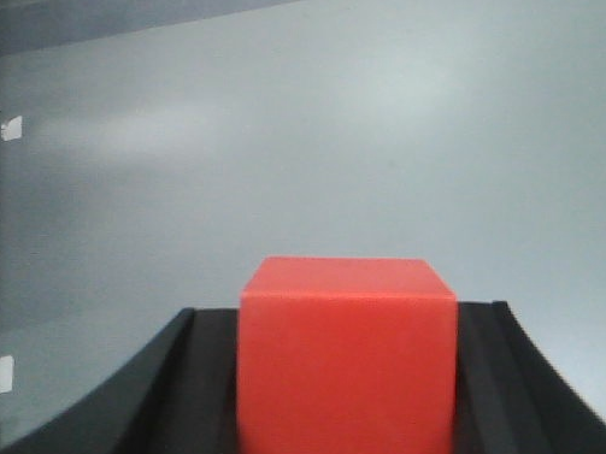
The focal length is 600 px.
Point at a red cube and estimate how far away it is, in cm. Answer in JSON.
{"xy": [348, 341], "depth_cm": 9.5}
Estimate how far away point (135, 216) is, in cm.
123.4
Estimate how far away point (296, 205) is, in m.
1.236
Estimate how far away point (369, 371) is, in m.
0.096
